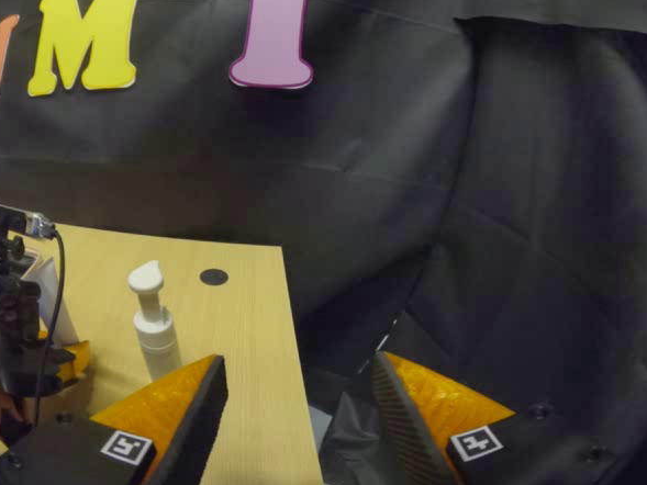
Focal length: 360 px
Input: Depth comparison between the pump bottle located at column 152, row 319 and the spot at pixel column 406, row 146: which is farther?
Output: spot at pixel column 406, row 146
